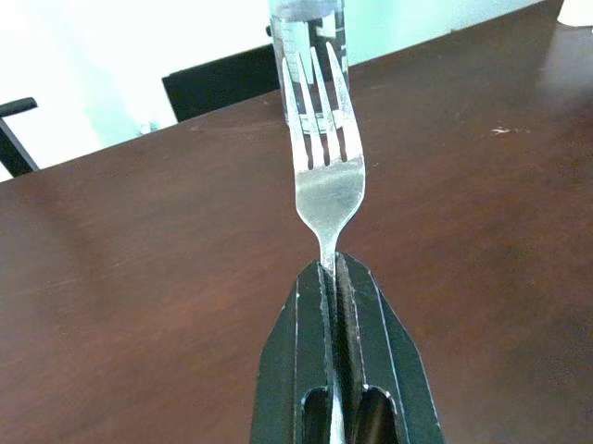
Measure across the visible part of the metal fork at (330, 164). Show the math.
True span: about 2.5 cm
Opposite edges: (294, 168), (363, 161)
Apparent span = sqrt((363 - 294)^2 + (168 - 161)^2) = 69 px
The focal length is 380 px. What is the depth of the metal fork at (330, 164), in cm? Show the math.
Distance from the camera = focal length * true span / apparent span = 380 * 2.5 / 69 = 13.8 cm
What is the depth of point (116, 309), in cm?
27.3
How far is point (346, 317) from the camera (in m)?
0.083
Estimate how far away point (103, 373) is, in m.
0.238
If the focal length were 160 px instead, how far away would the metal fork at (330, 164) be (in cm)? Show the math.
Distance from the camera = focal length * true span / apparent span = 160 * 2.5 / 69 = 5.8 cm
